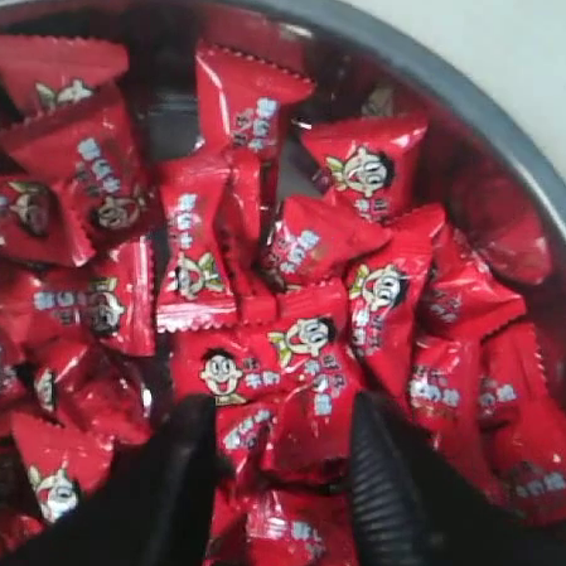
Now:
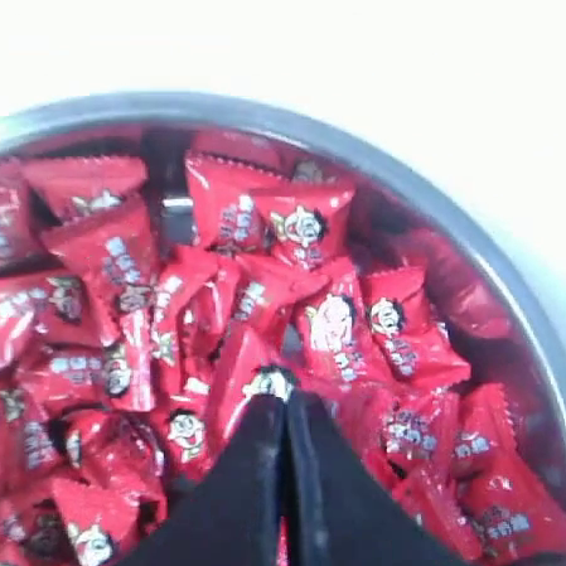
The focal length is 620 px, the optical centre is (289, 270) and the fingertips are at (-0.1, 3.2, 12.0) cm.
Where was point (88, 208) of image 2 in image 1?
[55, 100]
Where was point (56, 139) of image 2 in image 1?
[19, 9]
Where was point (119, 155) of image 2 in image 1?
[95, 37]
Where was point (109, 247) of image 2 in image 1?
[81, 150]
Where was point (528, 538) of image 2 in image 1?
[564, 499]
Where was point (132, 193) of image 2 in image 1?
[109, 84]
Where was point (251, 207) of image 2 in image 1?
[271, 113]
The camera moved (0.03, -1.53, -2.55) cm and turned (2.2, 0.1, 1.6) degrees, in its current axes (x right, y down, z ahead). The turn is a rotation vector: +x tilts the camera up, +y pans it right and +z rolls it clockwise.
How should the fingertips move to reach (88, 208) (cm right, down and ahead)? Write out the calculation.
In image 1: (55, 100)
Lens distortion: small
With the camera's turn undone = (55, 100) rotated by (-2.2, -0.1, -1.6) degrees = (52, 132)
Disparity in y = 132 − 208 = -76 px
Pixels from centre = 132 − 270 = -138 px
Depth = (focal length × move down − pixels from centre × move ahead) ÷ disparity = (620 × (-1.53) − (-138) × (-2.55)) ÷ (-76) = (-948.6 − 351.9) ÷ (-76) = -1300.5 ÷ (-76) = 17.1 cm
Right of the camera = (x − centre x) × depth ÷ focal length = (88 − 289) × 17.1 ÷ 620 = -5.5 cm
Down from the camera = (y − centre y) × depth ÷ focal length = (208 − 270) × 17.1 ÷ 620 = -1.7 cm
From the fingertips = (right, down, depth) − fingertips = (-5.5, -1.7, 17.1) − (-0.1, 3.2, 12.0) = (-5.4, -4.9, 5.1) cm
If I closed now, would that point be between the fingertips? no
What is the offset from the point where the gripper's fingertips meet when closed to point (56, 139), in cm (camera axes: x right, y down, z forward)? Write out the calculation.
In image 1: (19, 9)
Lens distortion: small
With the camera's turn undone = (19, 9) rotated by (-2.2, -0.1, -1.6) degrees = (15, 44)
Disparity in y = 44 − 139 = -95 px
Pixels from centre = 44 − 270 = -226 px
Depth = (focal length × move down − pixels from centre × move ahead) ÷ disparity = (620 × (-1.53) − (-226) × (-2.55)) ÷ (-95) = (-948.6 − 576.3) ÷ (-95) = -1524.9 ÷ (-95) = 16.1 cm
Right of the camera = (x − centre x) × depth ÷ focal length = (56 − 289) × 16.1 ÷ 620 = -6.1 cm
Down from the camera = (y − centre y) × depth ÷ focal length = (139 − 270) × 16.1 ÷ 620 = -3.4 cm
From the fingertips = (right, down, depth) − fingertips = (-6.1, -3.4, 16.1) − (-0.1, 3.2, 12.0) = (-6.0, -6.6, 4.1) cm
If I closed now, would that point be between the fingertips? no
